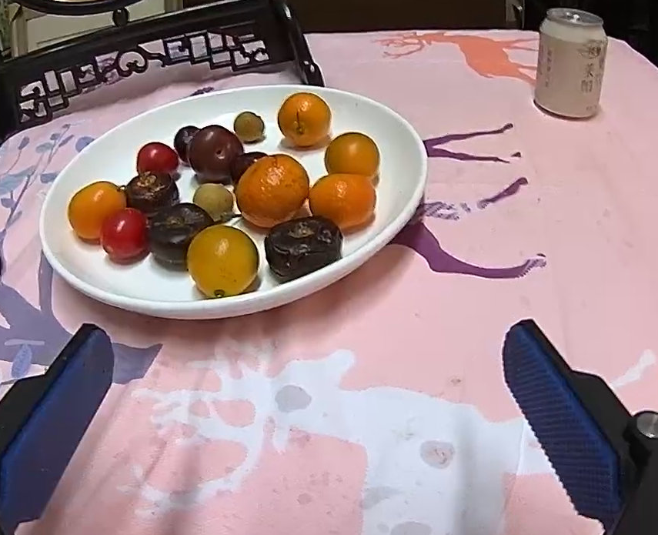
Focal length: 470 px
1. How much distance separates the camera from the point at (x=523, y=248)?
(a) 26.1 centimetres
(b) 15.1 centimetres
(a) 26.1 centimetres
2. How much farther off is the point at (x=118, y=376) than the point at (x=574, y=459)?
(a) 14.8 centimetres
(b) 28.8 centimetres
(a) 14.8 centimetres
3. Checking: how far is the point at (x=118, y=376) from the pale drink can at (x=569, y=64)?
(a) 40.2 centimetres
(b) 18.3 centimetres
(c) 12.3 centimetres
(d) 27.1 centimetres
(a) 40.2 centimetres
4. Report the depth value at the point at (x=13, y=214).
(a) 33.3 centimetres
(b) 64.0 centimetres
(a) 33.3 centimetres
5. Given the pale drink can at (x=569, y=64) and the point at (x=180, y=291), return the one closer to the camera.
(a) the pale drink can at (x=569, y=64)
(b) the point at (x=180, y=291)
(b) the point at (x=180, y=291)
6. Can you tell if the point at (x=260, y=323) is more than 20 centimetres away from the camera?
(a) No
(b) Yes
(b) Yes
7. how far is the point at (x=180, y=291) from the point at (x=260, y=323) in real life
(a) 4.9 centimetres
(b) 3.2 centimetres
(a) 4.9 centimetres
